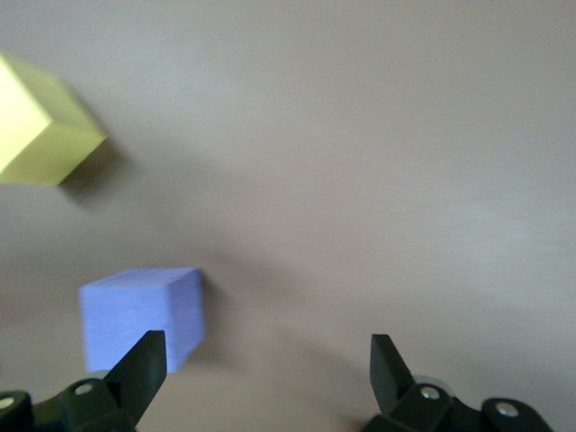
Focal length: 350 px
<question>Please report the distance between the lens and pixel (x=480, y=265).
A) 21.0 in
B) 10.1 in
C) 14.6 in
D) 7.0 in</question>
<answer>B</answer>
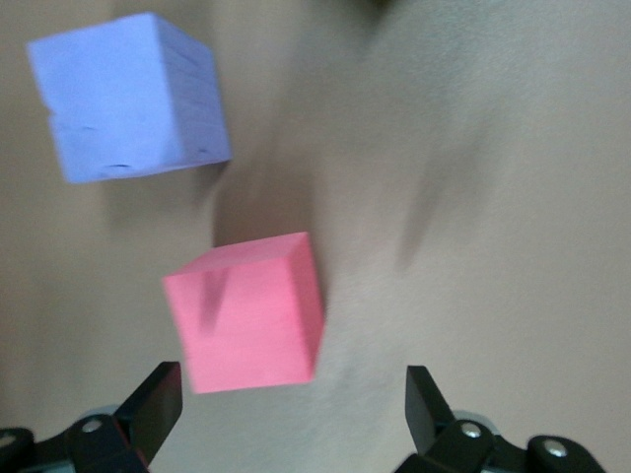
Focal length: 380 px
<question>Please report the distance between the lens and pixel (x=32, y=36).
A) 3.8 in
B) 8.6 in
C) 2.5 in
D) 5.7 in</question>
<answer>B</answer>
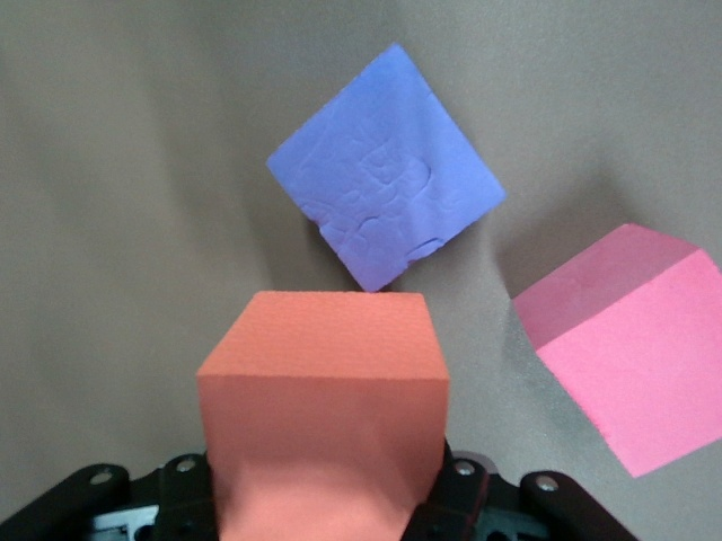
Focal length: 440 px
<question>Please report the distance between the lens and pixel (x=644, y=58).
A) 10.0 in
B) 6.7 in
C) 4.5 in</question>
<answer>B</answer>
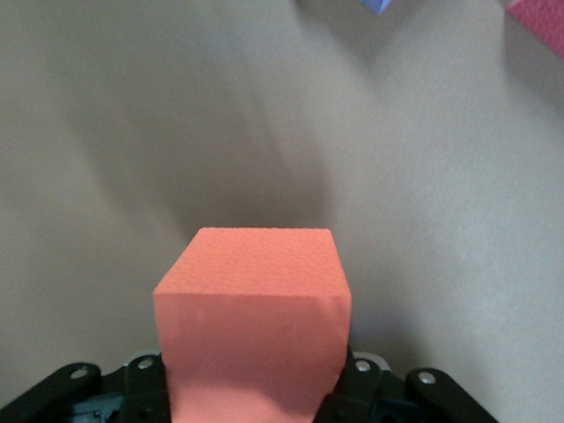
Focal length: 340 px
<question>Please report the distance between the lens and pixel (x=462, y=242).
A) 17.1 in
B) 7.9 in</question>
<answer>B</answer>
